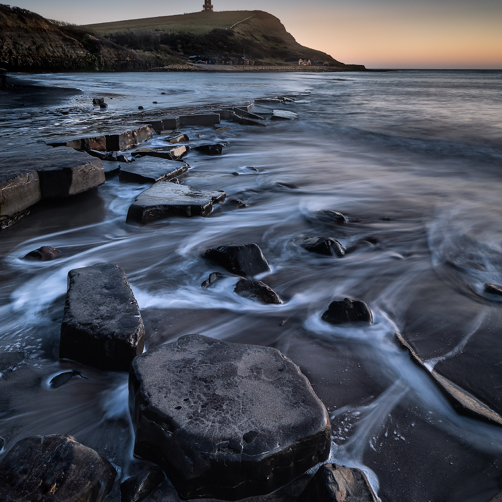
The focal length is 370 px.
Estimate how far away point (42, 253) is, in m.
2.541
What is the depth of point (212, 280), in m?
2.273
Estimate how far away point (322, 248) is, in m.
2.756
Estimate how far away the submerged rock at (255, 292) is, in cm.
214.1
